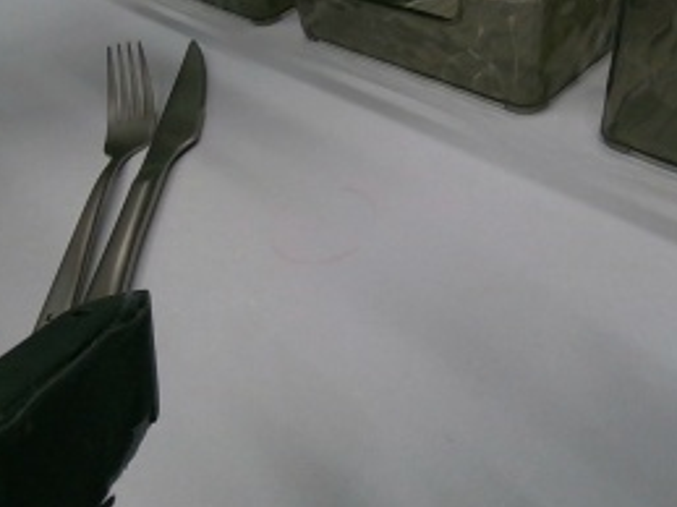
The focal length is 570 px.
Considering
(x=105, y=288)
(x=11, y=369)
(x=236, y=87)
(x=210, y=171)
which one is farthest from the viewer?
(x=236, y=87)

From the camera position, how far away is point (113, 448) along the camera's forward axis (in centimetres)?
7.5

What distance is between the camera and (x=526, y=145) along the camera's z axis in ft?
0.70

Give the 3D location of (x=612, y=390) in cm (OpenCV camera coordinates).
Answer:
(7.1, 3.5, 14.1)

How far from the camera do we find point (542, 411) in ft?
0.47

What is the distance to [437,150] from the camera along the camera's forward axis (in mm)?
222

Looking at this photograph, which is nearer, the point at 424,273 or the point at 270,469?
the point at 270,469

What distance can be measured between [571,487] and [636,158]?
123mm

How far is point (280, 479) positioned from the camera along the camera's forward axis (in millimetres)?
145

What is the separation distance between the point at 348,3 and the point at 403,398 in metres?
0.19

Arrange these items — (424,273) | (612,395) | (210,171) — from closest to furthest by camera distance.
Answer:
1. (612,395)
2. (424,273)
3. (210,171)

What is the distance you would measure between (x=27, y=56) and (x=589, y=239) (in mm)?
357

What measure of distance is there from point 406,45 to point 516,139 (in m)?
0.07

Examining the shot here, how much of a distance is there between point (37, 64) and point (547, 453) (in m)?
0.36

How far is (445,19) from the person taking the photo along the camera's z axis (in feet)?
0.74

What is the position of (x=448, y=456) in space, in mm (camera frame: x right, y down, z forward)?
(28, 51, 139)

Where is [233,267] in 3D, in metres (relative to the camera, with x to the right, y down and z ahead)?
(-0.036, 0.005, 0.201)

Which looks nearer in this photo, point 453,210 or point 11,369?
point 11,369

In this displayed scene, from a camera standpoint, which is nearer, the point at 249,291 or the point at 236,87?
the point at 249,291

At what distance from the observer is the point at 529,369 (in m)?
0.15

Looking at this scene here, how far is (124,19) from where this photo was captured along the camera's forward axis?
0.38 m

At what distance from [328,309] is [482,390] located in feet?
0.18

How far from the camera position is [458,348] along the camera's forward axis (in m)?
0.16
